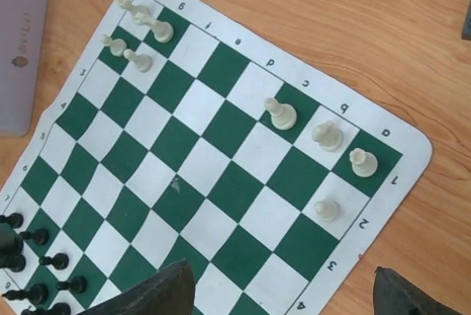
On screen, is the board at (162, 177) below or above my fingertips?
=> above
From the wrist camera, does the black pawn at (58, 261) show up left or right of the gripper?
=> left
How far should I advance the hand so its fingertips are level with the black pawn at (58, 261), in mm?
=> 142 millimeters
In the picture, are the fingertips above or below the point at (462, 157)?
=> below
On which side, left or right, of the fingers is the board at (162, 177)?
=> left
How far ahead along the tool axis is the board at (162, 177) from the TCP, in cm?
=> 18.2 centimeters
